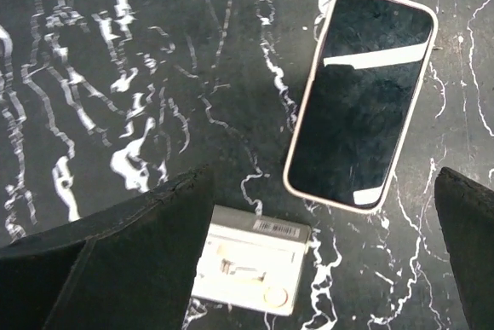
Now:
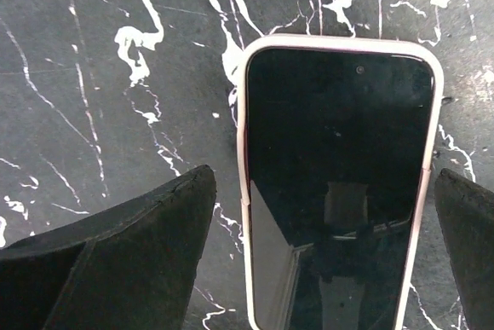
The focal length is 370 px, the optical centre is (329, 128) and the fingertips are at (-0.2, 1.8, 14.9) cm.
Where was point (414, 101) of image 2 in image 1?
[420, 36]
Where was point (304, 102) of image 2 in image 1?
[362, 24]
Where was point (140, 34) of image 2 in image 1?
out of view
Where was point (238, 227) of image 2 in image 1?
[293, 106]
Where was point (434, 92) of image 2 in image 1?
[432, 33]
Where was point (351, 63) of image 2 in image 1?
[392, 8]
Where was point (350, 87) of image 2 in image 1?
[389, 21]
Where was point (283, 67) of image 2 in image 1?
[356, 2]
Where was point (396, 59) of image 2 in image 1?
[416, 10]
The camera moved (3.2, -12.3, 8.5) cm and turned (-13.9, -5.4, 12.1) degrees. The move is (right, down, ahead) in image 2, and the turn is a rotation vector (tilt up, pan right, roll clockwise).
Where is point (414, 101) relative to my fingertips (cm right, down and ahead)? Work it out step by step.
In image 1: (420, 36)
Lens distortion: small
Corrected for the turn = (420, 36) rotated by (13.9, 5.4, -12.1) degrees = (435, -96)
Disparity in y = -96 - 101 = -197 px
Pixels from centre = -96 - 128 = -224 px
Depth = (focal length * move down - pixels from centre * move ahead) / disparity = (370 * (-12.3) - (-224) * 8.5) / (-197) = (-4551 - (-1904)) / (-197) = -2647 / (-197) = 13.4 cm
Right of the camera = (x - centre x) * depth / focal length = (414 - 329) * 13.4 / 370 = 3.1 cm
Down from the camera = (y - centre y) * depth / focal length = (101 - 128) * 13.4 / 370 = -1.0 cm
From the fingertips = (right, down, depth) - fingertips = (3.1, -1.0, 13.4) - (-0.2, 1.8, 14.9) = (3.3, -2.8, -1.5) cm
If I closed now, would that point be between the fingertips? no
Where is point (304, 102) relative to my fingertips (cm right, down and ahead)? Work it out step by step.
In image 1: (362, 24)
Lens distortion: small
Corrected for the turn = (362, 24) rotated by (13.9, 5.4, -12.1) degrees = (367, -93)
Disparity in y = -93 - 102 = -195 px
Pixels from centre = -93 - 128 = -221 px
Depth = (focal length * move down - pixels from centre * move ahead) / disparity = (370 * (-12.3) - (-221) * 8.5) / (-195) = (-4551 - (-1878.5)) / (-195) = -2672.5 / (-195) = 13.7 cm
Right of the camera = (x - centre x) * depth / focal length = (304 - 329) * 13.7 / 370 = -0.9 cm
Down from the camera = (y - centre y) * depth / focal length = (102 - 128) * 13.7 / 370 = -1.0 cm
From the fingertips = (right, down, depth) - fingertips = (-0.9, -1.0, 13.7) - (-0.2, 1.8, 14.9) = (-0.7, -2.8, -1.2) cm
If I closed now, would that point be between the fingertips? no
